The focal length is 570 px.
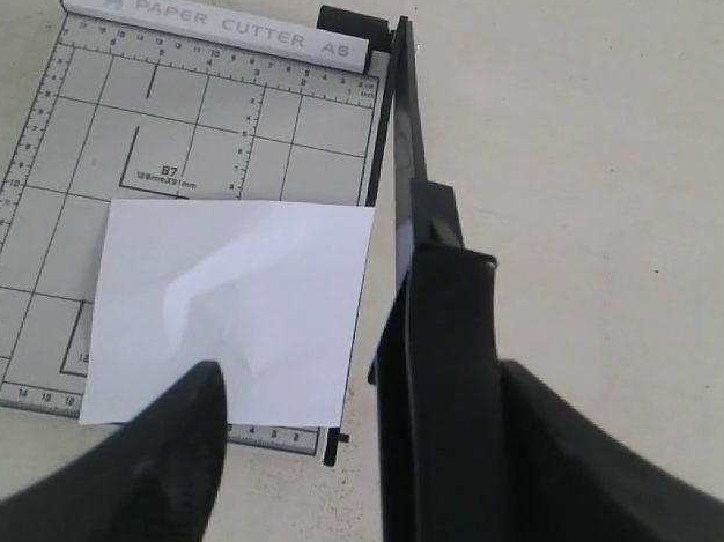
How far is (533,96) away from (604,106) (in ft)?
0.154

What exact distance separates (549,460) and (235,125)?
0.819ft

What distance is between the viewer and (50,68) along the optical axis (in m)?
0.291

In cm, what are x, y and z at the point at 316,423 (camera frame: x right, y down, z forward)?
(-2.0, 6.8, 25.7)

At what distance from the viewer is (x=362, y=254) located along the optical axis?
282 millimetres

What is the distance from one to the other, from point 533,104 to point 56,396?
313 millimetres

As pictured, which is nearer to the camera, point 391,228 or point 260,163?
point 260,163

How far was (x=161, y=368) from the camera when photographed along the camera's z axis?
0.261 m

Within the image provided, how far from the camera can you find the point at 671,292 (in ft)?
1.119

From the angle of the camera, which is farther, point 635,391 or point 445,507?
point 635,391

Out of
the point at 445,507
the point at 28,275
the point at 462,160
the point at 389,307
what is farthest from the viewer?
the point at 462,160

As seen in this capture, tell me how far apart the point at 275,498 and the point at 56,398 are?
11.4 cm

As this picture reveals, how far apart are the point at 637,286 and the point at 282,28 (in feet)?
0.823

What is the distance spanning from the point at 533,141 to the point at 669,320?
13.2 cm

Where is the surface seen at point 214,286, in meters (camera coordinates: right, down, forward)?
(-0.070, 0.007, 0.270)

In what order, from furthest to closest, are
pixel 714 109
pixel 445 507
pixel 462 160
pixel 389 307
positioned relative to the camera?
pixel 714 109 → pixel 462 160 → pixel 389 307 → pixel 445 507

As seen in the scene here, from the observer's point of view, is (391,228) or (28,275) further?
(391,228)

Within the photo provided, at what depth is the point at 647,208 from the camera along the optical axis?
0.353 metres

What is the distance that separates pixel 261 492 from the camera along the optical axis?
0.950 ft

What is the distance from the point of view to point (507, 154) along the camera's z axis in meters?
0.353

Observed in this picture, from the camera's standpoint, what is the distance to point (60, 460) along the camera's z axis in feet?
0.929

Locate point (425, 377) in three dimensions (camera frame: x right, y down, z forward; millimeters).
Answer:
(11, 18, 96)

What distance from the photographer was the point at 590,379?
1.059ft
